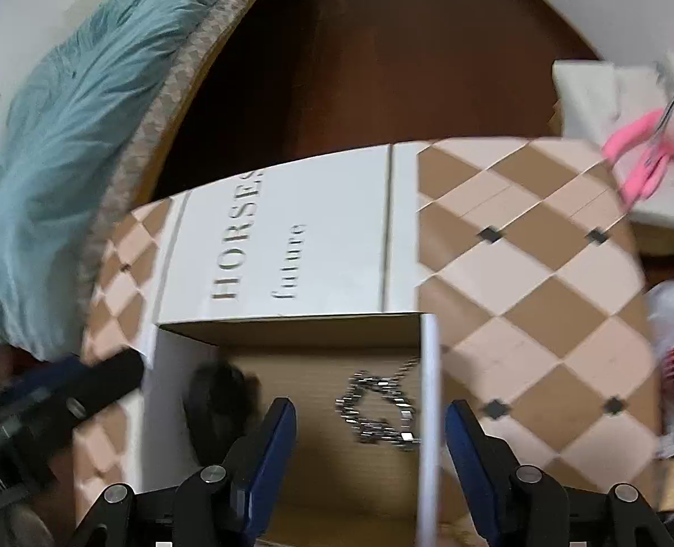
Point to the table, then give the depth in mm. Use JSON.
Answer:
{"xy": [541, 285], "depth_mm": 201}

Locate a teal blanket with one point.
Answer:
(63, 162)

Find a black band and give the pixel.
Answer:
[218,392]

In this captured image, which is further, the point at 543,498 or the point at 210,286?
the point at 210,286

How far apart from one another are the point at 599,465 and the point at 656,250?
0.581 metres

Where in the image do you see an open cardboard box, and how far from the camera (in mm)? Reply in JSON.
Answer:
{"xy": [429, 442], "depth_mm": 128}

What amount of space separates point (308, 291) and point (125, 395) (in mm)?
164

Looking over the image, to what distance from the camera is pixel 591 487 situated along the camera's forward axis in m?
0.139

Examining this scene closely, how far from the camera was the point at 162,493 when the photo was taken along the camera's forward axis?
0.069 meters

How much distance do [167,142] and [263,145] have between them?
1.551ft

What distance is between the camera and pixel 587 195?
0.695 ft

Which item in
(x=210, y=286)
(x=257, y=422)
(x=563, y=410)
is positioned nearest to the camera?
(x=563, y=410)

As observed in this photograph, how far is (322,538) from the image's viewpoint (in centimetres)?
13.9

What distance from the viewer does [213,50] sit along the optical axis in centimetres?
72.5

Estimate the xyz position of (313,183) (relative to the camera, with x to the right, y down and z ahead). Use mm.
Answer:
(-21, -79, 298)

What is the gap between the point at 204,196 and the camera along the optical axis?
1.134ft

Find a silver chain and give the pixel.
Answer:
(381, 411)

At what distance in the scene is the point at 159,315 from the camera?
30.6 centimetres

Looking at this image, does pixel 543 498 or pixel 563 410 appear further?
pixel 563 410

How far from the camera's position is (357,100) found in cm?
99.7

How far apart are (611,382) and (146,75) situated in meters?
0.783

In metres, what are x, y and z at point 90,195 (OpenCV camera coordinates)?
(-0.379, -0.132, 0.426)
